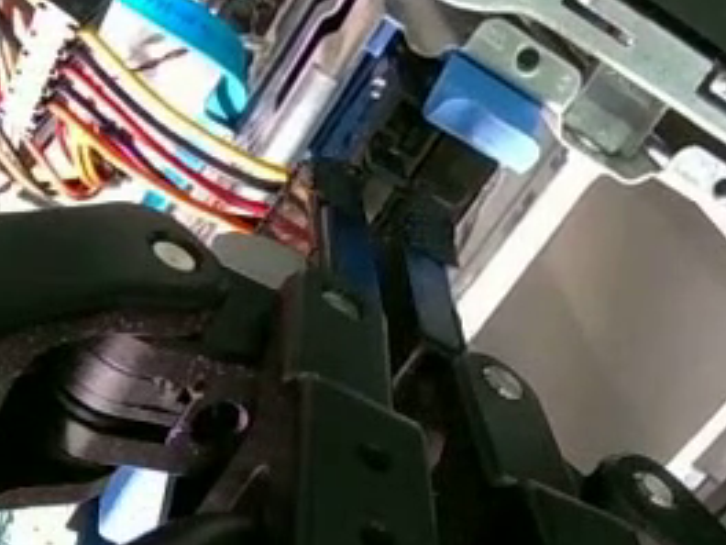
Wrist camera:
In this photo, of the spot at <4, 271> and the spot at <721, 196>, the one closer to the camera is the spot at <4, 271>.
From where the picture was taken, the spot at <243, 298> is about 121 millimetres away.
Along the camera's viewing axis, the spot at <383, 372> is 114 millimetres out.
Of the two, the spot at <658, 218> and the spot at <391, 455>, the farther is the spot at <658, 218>.
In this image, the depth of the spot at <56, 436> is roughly 112 millimetres.
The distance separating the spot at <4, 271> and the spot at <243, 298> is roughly 33 millimetres.
